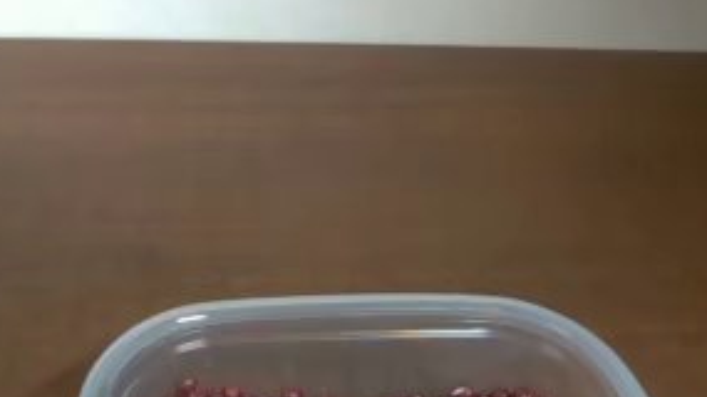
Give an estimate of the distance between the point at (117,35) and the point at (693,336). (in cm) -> About 44.0 cm apart.
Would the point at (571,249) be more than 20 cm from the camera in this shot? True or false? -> true
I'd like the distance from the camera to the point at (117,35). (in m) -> The camera is 0.597 m from the point at (117,35).
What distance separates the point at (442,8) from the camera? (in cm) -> The point at (442,8) sits about 62.9 cm away.
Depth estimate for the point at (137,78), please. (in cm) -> Approximately 54.7 cm.
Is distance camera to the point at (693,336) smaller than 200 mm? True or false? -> false
